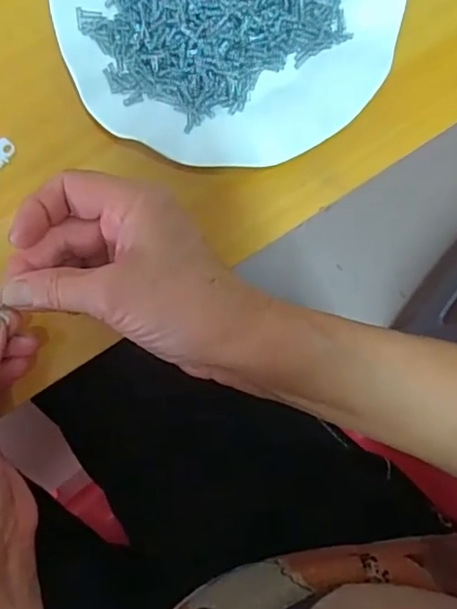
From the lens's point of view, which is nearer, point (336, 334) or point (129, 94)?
point (336, 334)

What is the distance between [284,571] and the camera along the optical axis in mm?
354

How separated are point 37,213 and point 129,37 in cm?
11.5

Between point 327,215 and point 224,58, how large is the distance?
547 millimetres

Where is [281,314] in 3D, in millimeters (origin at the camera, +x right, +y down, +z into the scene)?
(22, 4, 238)

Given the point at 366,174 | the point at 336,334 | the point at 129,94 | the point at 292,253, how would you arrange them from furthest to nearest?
the point at 292,253 → the point at 366,174 → the point at 129,94 → the point at 336,334

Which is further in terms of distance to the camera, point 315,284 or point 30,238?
point 315,284

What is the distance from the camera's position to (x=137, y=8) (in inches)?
11.47

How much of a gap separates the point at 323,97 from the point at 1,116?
0.585ft

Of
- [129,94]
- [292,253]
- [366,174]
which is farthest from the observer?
[292,253]

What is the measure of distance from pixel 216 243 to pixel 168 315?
0.095 metres

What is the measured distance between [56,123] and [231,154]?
100mm

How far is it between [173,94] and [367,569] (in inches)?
11.91

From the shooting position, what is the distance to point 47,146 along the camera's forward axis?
0.985 ft

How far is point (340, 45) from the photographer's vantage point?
0.307 m

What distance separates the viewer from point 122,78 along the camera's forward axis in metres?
0.288

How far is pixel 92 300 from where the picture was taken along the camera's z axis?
231 millimetres

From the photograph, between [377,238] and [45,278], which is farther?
[377,238]

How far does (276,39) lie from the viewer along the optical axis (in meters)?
0.303

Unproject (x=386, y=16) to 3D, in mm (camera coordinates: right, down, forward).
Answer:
(85, -157, 301)

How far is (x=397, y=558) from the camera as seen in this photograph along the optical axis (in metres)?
0.349

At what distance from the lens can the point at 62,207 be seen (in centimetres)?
25.6

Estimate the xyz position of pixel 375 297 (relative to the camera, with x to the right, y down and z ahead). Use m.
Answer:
(0.227, -0.012, 0.876)
